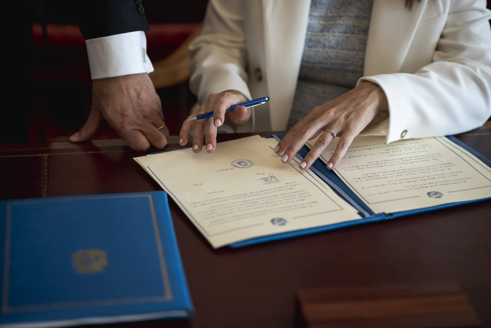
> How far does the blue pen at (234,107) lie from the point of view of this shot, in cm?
91.4cm
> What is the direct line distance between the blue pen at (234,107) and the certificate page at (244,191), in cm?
20.0cm
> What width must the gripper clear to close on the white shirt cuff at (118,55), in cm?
10.0cm
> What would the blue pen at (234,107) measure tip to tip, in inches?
5.4in
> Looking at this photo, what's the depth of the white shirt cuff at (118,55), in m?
0.969m
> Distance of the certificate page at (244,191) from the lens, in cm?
76.2cm
